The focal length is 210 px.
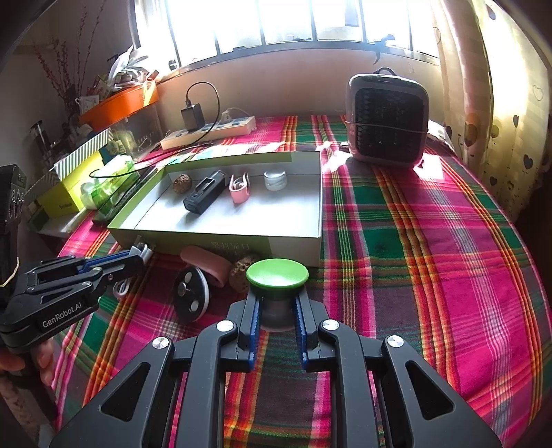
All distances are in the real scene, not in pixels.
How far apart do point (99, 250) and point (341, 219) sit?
326 mm

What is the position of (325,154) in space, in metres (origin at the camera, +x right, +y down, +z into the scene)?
(0.082, -0.123, 0.318)

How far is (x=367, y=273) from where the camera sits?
15.9 centimetres

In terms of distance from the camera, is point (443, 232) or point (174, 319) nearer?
point (174, 319)

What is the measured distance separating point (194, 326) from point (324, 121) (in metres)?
0.493

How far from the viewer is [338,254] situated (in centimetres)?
17.9

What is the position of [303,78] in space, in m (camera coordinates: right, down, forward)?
(0.080, -0.413, 0.464)

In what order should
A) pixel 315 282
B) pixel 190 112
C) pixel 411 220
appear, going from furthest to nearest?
pixel 190 112 → pixel 411 220 → pixel 315 282

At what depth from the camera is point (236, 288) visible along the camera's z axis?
0.152 m

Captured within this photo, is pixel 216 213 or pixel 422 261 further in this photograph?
pixel 216 213

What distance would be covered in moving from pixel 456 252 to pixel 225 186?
28.8cm

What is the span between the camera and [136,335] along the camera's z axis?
0.141 metres

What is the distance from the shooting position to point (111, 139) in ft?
1.347

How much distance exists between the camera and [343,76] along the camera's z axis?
43.6 cm

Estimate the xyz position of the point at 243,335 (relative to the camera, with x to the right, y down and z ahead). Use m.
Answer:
(-0.012, 0.039, 0.073)

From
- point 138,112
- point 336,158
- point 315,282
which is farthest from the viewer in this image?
point 138,112

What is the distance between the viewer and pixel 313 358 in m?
0.064

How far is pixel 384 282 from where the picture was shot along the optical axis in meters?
0.151

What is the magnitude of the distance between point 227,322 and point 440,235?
0.704 ft

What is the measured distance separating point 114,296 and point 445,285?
0.323m

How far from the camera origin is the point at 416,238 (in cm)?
17.5

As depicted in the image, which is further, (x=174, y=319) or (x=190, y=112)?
(x=190, y=112)

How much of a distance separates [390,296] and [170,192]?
0.314 m
